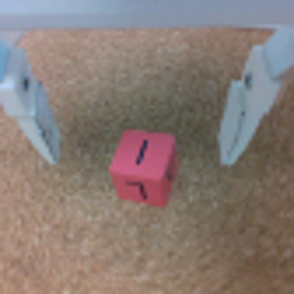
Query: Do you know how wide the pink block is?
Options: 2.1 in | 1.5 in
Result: 1.5 in
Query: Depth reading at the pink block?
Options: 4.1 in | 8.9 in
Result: 8.9 in
